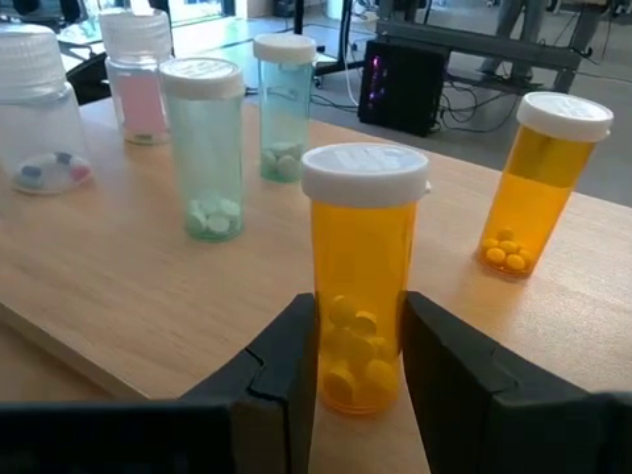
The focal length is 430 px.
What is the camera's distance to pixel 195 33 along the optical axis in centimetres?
378.5

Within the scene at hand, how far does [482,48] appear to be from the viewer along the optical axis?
8.022 feet

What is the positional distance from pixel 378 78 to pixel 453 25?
74.4 cm

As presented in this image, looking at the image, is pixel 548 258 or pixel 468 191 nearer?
pixel 548 258

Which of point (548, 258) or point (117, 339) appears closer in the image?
point (117, 339)

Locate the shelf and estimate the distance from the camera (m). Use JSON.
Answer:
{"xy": [90, 310], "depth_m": 0.132}

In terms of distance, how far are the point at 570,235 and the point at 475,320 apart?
0.274 feet

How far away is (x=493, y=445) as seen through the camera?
57mm

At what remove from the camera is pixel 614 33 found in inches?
186.04

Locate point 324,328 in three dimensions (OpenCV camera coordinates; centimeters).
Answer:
(0.2, 2.1, 9.8)

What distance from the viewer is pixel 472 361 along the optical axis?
2.67 inches

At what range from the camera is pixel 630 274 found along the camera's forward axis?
0.171 metres

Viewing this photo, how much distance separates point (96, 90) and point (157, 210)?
0.896ft

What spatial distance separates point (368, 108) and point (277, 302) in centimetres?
277.1

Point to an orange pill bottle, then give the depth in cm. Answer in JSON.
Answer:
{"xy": [360, 285], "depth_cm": 9.1}

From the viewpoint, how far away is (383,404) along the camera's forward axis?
105mm

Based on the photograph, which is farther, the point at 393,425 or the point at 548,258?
the point at 548,258

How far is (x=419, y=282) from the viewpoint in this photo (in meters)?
0.156

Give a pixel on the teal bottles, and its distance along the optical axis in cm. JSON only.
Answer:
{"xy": [208, 150], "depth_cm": 14.5}

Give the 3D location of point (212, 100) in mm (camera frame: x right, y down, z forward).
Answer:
(-32, -42, 132)
